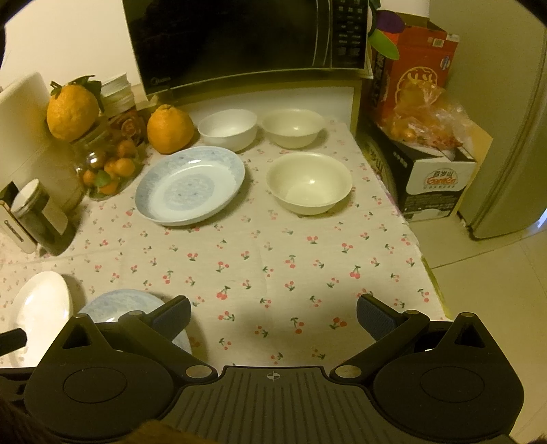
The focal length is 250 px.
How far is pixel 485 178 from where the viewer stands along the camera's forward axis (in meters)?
0.545

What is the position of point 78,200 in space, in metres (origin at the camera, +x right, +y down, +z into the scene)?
(-0.394, -0.071, 0.401)

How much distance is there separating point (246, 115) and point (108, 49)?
408mm

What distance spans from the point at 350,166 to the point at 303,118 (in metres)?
0.148

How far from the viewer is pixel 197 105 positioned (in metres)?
0.484

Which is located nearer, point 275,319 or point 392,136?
point 275,319

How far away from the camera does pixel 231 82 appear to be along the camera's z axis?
1.541 feet

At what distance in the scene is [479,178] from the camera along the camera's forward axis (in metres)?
0.569

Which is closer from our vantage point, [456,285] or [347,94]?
[347,94]

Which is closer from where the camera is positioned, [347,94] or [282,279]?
[282,279]

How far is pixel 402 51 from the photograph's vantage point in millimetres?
449

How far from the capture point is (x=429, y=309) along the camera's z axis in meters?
0.241

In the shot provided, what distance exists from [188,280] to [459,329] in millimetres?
277

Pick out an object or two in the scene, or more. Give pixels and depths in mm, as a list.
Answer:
- larger cream bowl [309, 182]: 373 mm

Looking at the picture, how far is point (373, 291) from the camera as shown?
26.4cm

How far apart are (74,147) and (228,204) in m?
0.303

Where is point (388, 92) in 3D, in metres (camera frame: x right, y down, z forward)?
(0.316, -0.398, 0.573)

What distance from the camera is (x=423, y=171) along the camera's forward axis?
55.8cm
